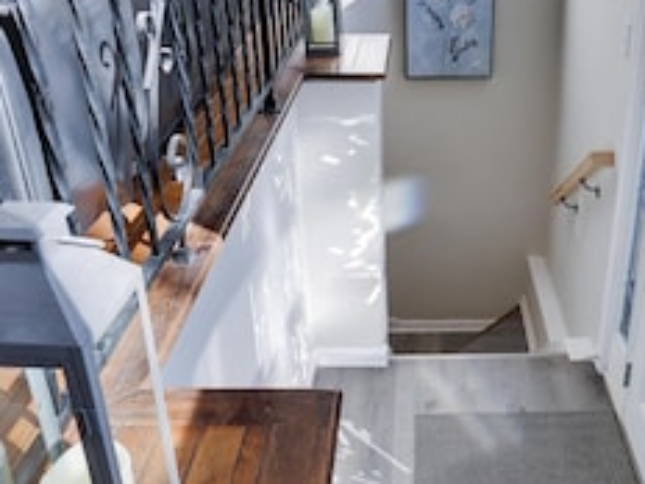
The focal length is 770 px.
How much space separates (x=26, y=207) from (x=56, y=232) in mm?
36

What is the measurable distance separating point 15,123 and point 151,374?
22.5 inches

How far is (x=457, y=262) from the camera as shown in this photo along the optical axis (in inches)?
202

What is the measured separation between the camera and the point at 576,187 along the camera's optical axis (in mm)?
3643

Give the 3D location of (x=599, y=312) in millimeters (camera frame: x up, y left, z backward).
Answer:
(-318, -1252, -3286)

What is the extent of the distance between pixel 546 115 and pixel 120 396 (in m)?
4.30

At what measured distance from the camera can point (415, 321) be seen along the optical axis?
17.6 feet

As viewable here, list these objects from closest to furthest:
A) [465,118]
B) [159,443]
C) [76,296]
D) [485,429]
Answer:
[76,296] → [159,443] → [485,429] → [465,118]

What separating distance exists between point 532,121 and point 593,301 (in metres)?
1.64

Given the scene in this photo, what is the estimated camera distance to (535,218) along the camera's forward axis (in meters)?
4.94

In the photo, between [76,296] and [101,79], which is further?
[101,79]

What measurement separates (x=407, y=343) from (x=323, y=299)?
190 centimetres

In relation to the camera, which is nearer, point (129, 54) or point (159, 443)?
point (159, 443)

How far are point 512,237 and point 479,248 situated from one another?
24cm

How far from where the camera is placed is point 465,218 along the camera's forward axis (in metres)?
5.01

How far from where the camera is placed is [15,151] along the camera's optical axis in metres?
1.25

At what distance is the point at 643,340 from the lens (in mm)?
2614

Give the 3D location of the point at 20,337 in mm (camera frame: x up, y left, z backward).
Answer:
(-82, 250, -701)

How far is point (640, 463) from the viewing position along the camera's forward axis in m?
2.63

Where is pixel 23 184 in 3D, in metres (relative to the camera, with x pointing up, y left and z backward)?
(0.09, 0.45, -1.27)

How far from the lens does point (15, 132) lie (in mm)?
1258

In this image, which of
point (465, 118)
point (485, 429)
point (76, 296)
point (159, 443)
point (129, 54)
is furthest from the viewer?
point (465, 118)

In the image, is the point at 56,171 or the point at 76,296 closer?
the point at 76,296
